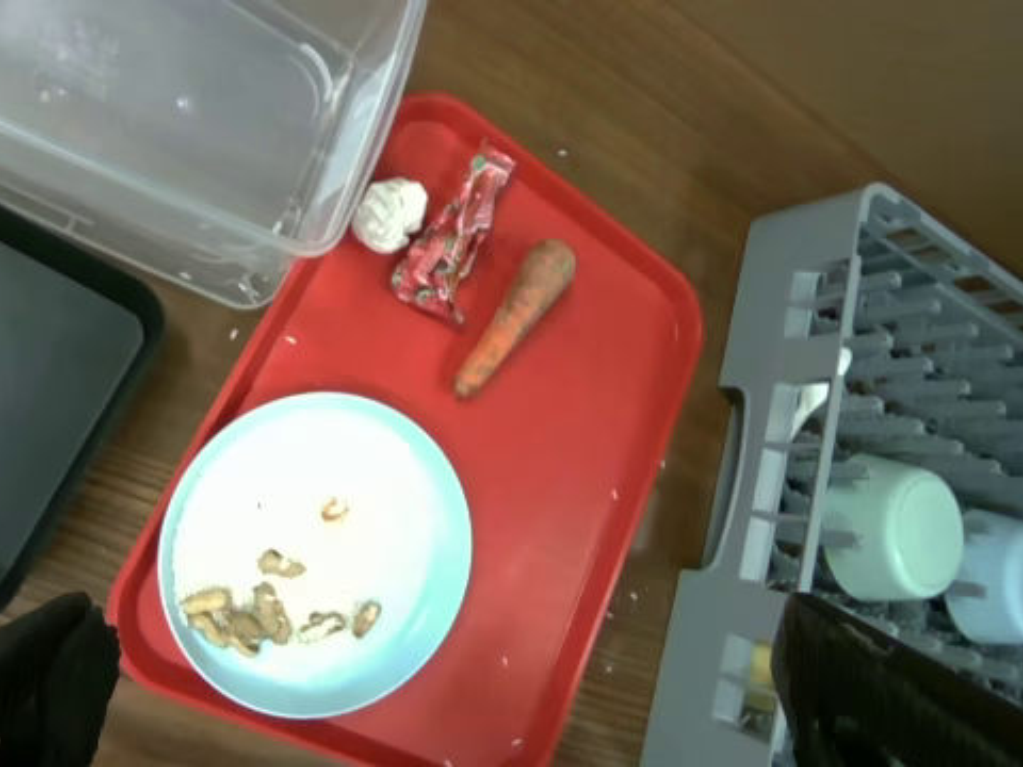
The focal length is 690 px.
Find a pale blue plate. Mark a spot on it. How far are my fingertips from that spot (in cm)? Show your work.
Where the fingertips would meet: pixel (438, 630), depth ≈ 9.5 cm
Pale blue plate: pixel (303, 682), depth ≈ 39.7 cm
Ahead = object depth - fingertip depth = 39.7 - 9.5 = 30.2 cm
Right of the fingertips ≈ -8.1 cm
Down from the fingertips ≈ 13.8 cm
Straight-line distance = sqrt(ahead^2 + right^2 + down^2) = sqrt(30.2^2 + (-8.1)^2 + 13.8^2) = 34.2 cm
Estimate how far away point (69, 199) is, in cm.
36.6
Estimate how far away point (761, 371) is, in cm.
53.4
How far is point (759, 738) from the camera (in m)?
0.429
